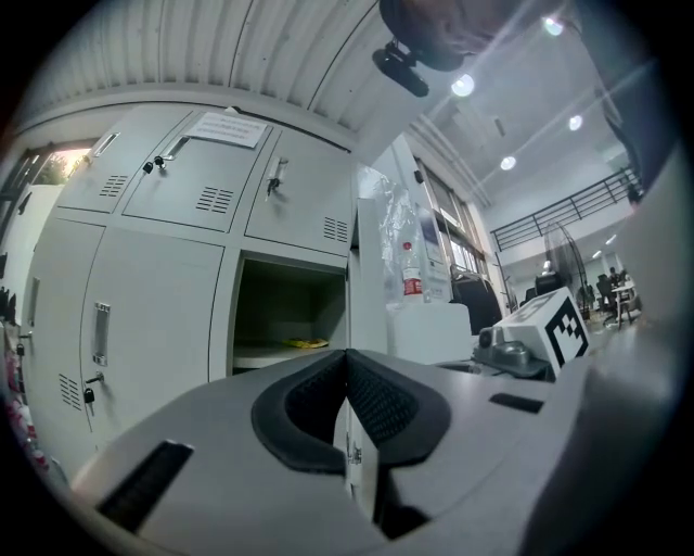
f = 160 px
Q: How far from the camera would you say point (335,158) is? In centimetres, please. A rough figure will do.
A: Approximately 50 cm.
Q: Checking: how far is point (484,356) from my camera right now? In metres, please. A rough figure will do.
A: Approximately 0.12 m.
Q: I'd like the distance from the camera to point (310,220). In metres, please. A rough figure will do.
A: Approximately 0.38 m.
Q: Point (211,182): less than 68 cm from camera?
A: Yep.
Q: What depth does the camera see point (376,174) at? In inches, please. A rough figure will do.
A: Approximately 29 in.
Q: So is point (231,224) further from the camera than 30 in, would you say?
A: Nope.
